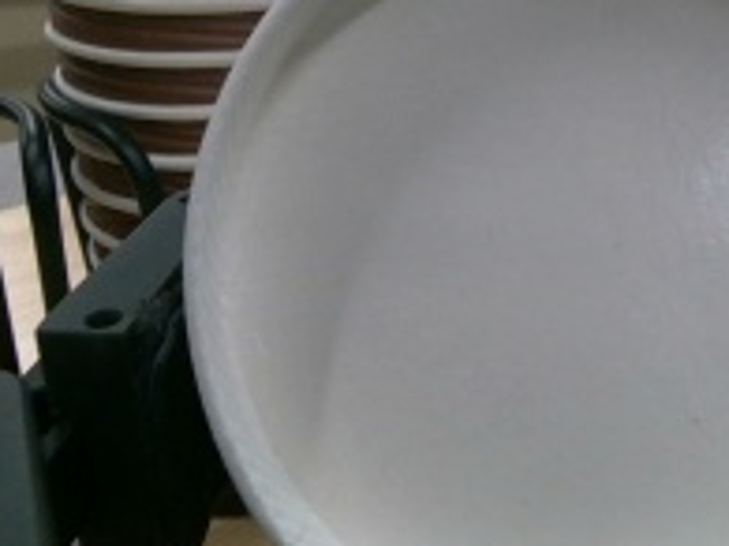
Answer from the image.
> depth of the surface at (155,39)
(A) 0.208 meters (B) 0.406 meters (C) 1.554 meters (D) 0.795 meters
A
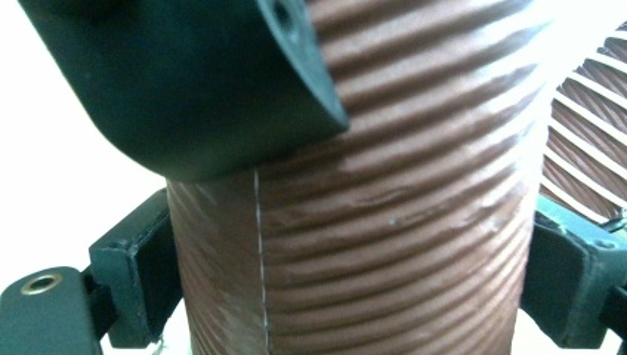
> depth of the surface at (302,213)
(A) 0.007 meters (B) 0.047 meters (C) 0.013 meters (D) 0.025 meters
B
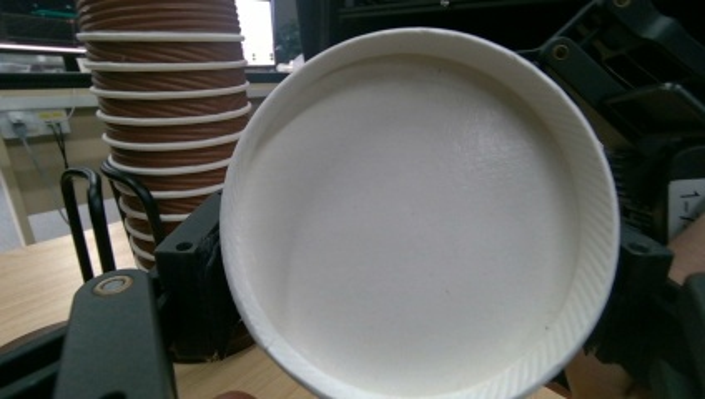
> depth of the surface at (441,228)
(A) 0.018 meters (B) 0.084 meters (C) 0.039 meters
B
